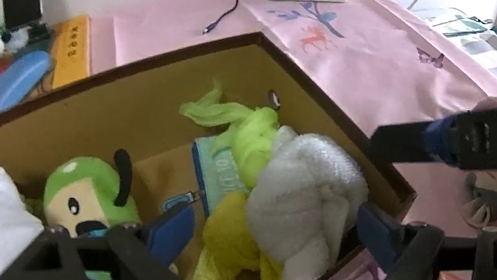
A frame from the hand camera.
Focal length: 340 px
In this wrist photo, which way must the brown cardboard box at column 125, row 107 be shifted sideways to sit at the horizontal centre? right
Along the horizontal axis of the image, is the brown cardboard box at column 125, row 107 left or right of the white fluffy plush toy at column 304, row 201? left
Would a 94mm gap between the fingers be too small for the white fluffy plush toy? Nope
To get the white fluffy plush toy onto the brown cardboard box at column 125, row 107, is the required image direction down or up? up
